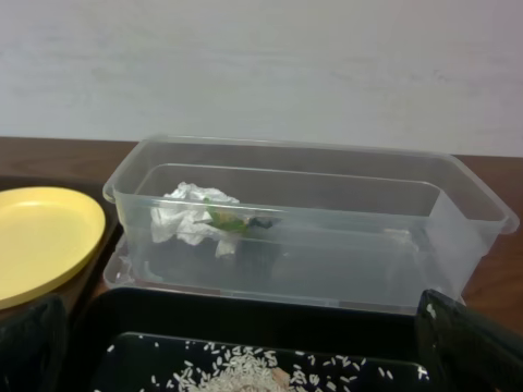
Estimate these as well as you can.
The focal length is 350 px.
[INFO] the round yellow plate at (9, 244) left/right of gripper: left
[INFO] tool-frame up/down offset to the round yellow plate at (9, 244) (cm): down 12.7
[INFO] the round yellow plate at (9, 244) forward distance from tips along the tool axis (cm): 23.6
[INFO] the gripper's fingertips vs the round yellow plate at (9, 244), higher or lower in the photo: lower
